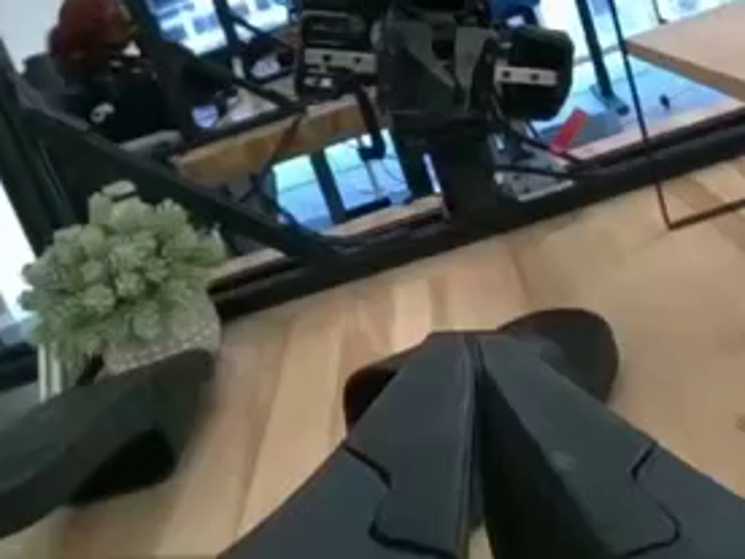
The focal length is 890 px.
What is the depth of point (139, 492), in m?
0.541
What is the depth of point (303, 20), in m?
0.567
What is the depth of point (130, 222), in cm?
65.9
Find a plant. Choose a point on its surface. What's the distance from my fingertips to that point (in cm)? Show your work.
Where the fingertips would meet: at (491, 371), depth ≈ 10.9 cm
Plant: at (125, 265), depth ≈ 63.6 cm
Forward = object depth - fingertip depth = 63.6 - 10.9 = 52.7 cm
Right of the fingertips ≈ -21.2 cm
Down from the fingertips ≈ 1.4 cm
Distance = sqrt(forward^2 + right^2 + down^2) = sqrt(52.7^2 + (-21.2)^2 + 1.4^2) = 56.8 cm
